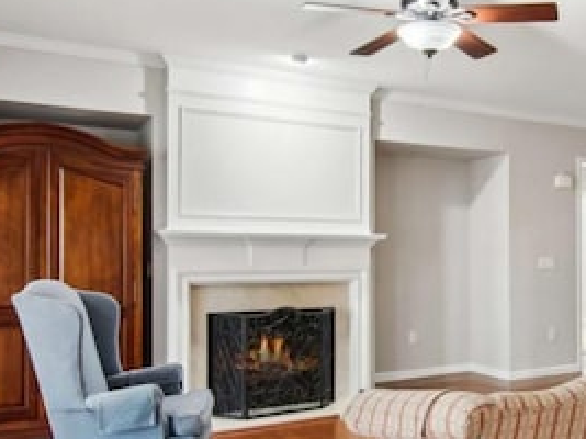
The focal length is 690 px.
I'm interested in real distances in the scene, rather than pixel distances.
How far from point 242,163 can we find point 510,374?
3153 millimetres

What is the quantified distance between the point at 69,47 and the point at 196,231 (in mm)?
1417

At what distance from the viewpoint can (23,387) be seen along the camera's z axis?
15.1ft

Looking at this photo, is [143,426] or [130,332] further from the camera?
[130,332]

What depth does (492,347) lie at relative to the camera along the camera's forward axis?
6413 millimetres

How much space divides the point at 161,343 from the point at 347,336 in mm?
1383

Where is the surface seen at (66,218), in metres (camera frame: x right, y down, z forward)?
(-1.37, 0.02, 4.71)

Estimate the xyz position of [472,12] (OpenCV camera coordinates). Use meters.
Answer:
(0.84, -0.95, 3.13)

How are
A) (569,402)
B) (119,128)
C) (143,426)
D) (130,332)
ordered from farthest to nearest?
(119,128)
(130,332)
(143,426)
(569,402)

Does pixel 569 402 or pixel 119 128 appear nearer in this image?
pixel 569 402

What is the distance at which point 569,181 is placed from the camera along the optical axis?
642 cm

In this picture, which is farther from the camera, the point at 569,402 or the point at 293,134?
the point at 293,134

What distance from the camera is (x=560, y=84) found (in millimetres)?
5265

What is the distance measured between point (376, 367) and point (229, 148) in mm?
2552

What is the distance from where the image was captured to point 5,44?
4853mm

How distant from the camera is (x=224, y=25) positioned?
4.37 metres

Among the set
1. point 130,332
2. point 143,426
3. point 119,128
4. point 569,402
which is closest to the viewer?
point 569,402

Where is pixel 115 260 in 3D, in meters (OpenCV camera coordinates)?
(-1.11, 0.29, 4.80)

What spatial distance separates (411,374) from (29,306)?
13.4 ft

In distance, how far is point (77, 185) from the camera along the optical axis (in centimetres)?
476

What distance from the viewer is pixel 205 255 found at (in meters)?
5.01

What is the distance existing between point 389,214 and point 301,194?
1.45 m

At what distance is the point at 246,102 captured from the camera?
5.22 metres
